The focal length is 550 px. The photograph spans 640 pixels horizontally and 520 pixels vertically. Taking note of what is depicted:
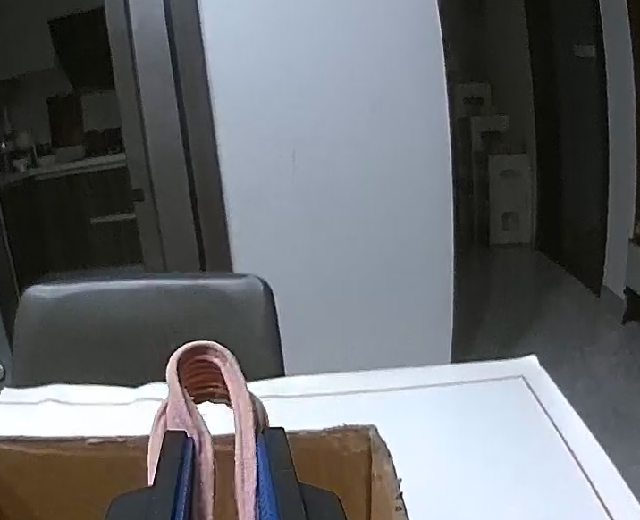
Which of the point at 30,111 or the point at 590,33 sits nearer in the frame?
the point at 590,33

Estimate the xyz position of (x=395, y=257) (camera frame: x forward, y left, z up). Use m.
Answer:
(1.433, -0.198, 0.007)

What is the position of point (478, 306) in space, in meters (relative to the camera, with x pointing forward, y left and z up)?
(2.619, -0.780, -0.213)

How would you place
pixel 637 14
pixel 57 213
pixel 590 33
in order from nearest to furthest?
pixel 637 14
pixel 590 33
pixel 57 213

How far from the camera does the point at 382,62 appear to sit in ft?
4.218

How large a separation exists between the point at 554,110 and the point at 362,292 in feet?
7.371

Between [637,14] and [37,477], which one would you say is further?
[637,14]

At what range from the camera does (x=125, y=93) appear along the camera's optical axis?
5.019ft

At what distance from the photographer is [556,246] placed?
3174mm

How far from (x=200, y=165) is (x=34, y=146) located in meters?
2.709

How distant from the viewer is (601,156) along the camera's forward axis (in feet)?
8.192

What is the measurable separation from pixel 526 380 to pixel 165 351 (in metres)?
0.423

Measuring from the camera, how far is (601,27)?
7.353ft

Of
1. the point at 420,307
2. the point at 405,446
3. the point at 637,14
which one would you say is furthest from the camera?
the point at 637,14

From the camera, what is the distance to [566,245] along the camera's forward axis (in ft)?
9.950

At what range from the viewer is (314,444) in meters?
0.264

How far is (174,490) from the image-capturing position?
0.092 metres

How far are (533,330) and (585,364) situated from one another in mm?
360

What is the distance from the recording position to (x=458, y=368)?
61.1 cm

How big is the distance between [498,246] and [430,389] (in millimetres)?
3090

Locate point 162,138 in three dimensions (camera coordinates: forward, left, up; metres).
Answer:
(1.460, 0.427, 0.343)

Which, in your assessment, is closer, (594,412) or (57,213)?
(594,412)

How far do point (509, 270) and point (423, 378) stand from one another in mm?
2675
